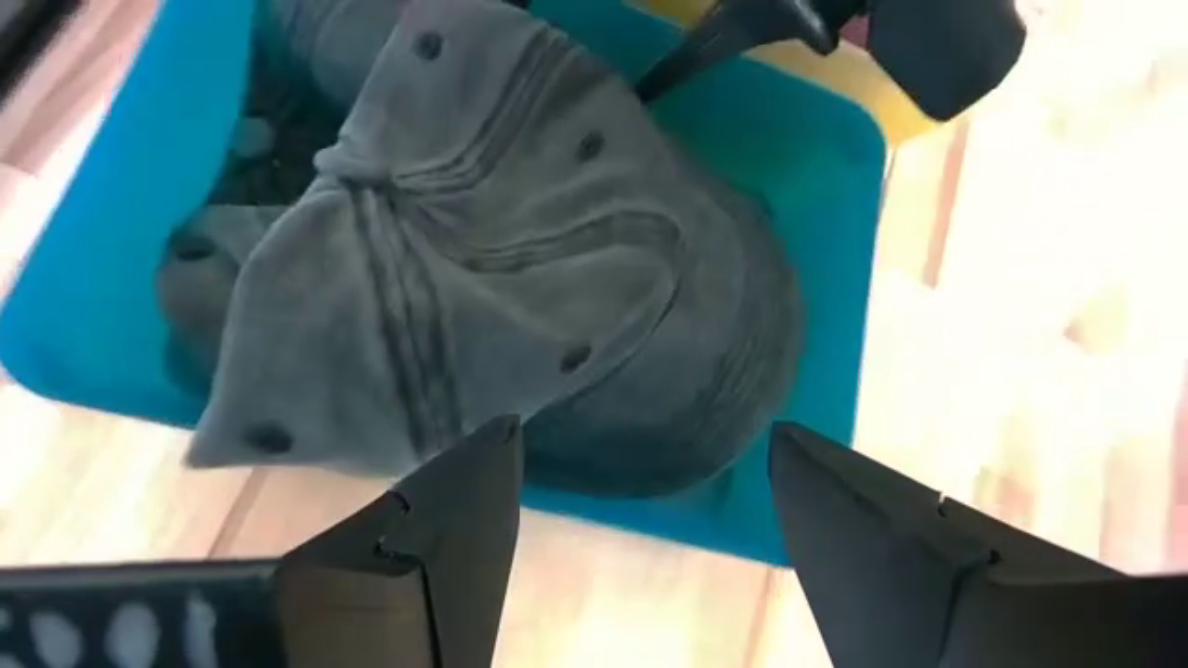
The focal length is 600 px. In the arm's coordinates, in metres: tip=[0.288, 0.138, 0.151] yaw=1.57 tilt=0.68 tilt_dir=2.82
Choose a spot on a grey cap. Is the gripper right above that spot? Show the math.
Grey cap: at (502, 279)
Going straight down, the gripper lands at: (556, 480)
Error right in the picture ≈ -0.025 m
Error up in the picture ≈ 0.053 m
Picture right, in the arm's axes = (cos(yaw), sin(yaw)) = (cos(1.57), sin(1.57)) = (0.001, 1.000)
Picture up, in the arm's axes = (-sin(yaw), cos(yaw)) = (-1.000, 0.001)
Move = error right × picture right + error up × picture up = -0.025 × (0.001, 1.000) + 0.053 × (-1.000, 0.001) = (-0.053, -0.025) m
Goal = tip + move = (0.288, 0.138) + (-0.053, -0.025) = (0.235, 0.113) m
Distance to move = √((-0.053)² + (-0.025)²) = 0.059 m
Lined up (within 0.02 m)? 0.059 ≥ 0.02, so no
